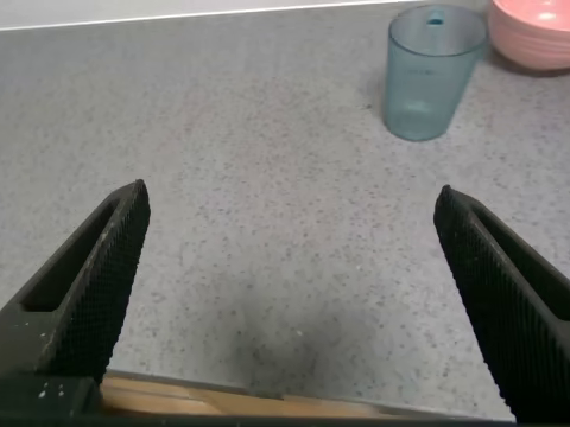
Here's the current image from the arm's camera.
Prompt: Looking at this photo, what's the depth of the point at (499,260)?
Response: Approx. 9.2 cm.

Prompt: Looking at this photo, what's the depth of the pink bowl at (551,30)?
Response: Approx. 39.9 cm.

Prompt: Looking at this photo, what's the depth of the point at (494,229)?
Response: Approx. 10.4 cm.

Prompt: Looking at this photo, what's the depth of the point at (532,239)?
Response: Approx. 34.7 cm.

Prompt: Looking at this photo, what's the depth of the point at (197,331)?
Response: Approx. 32.5 cm.

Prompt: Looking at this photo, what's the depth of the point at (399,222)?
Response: Approx. 36.9 cm.

